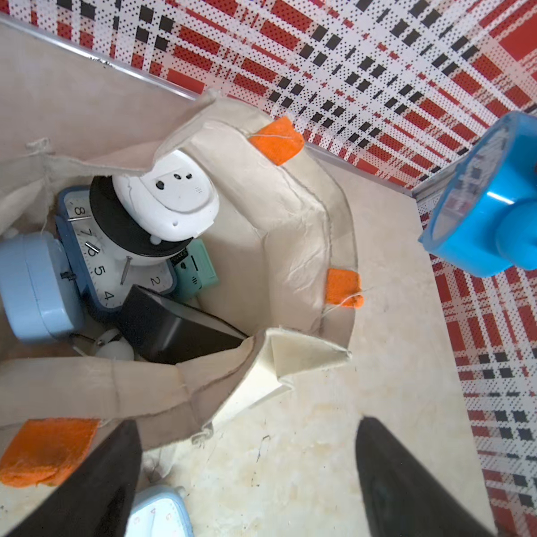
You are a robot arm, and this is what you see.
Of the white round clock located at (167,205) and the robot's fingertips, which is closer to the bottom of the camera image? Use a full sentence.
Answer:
The robot's fingertips are closer to the bottom edge than the white round clock located at (167,205).
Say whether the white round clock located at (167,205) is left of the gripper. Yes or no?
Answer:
Yes.
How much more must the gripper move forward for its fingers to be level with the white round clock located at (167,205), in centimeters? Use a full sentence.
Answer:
The remaining forward travel before the fingers are even with the white round clock located at (167,205) is 21.4cm.
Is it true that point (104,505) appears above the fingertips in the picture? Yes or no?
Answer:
No.
